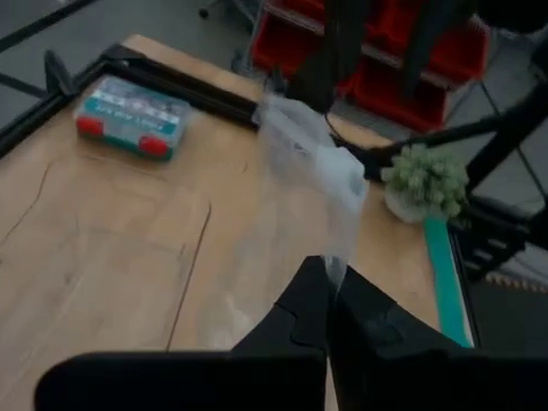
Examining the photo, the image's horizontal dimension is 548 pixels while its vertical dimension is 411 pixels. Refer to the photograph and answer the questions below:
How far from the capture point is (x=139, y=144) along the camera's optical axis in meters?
0.56

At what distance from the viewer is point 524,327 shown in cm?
167.7

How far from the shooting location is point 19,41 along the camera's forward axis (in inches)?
77.56

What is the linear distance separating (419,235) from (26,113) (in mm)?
670

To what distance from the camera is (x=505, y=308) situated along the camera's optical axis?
1.73 metres

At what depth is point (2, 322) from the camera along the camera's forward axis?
0.38m

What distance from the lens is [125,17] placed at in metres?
2.52

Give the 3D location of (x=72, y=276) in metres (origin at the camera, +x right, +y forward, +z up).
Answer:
(-0.229, 0.428, -0.082)

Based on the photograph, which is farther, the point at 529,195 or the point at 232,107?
the point at 529,195

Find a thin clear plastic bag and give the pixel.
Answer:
(316,171)

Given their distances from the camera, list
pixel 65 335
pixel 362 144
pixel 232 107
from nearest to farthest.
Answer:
1. pixel 65 335
2. pixel 232 107
3. pixel 362 144

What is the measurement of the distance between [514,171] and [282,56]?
2.13 metres

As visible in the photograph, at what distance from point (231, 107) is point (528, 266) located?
2096mm

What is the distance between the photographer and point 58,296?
41.0 centimetres

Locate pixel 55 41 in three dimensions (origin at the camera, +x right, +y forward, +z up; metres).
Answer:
(-1.202, 2.077, 0.902)

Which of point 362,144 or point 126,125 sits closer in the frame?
point 126,125

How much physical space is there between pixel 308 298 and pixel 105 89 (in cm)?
61.3

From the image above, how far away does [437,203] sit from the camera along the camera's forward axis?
609 mm
